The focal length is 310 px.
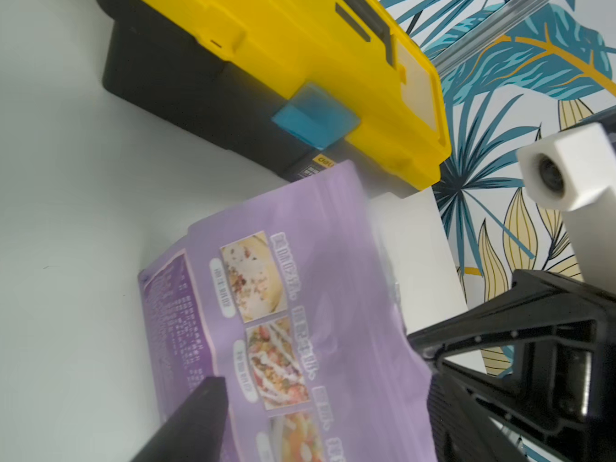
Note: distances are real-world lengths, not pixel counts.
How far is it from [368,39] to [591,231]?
0.247m

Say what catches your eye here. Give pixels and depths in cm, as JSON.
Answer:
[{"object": "yellow-and-black toolbox", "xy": [268, 34], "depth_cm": 22.4}]

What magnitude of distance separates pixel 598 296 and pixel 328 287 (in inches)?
4.94

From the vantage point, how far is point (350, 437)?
14.8 cm

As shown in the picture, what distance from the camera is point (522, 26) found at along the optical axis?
1.908ft

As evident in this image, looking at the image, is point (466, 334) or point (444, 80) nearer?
point (466, 334)

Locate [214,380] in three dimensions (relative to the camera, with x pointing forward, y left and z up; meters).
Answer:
(0.093, 0.027, -0.040)

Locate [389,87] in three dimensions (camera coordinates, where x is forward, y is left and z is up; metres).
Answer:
(0.294, -0.082, 0.134)

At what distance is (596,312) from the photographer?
121 millimetres

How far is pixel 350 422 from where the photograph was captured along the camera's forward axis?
5.81 inches

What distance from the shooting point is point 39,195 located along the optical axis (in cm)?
25.2

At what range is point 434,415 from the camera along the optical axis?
0.304 feet

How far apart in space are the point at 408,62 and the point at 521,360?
0.319 metres

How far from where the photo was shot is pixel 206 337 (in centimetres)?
18.3

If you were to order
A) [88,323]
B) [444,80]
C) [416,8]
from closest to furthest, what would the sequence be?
[88,323]
[416,8]
[444,80]

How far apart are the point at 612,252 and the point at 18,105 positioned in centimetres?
40.9

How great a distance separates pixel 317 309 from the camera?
0.512 ft

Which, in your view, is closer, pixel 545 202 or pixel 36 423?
pixel 545 202
